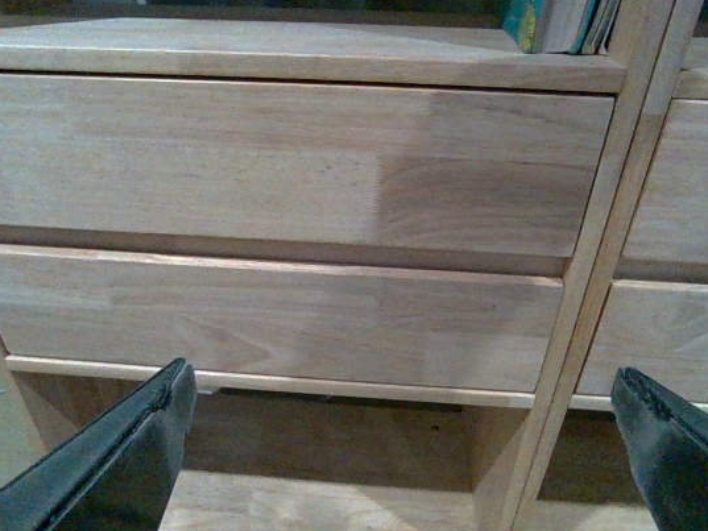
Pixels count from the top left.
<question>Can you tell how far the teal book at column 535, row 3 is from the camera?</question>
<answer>about 38.2 centimetres</answer>
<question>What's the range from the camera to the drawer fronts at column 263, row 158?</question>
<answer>about 40.3 centimetres</answer>
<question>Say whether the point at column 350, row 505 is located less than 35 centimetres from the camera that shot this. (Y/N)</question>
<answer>N</answer>
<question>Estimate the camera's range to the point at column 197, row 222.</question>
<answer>about 43.9 centimetres</answer>
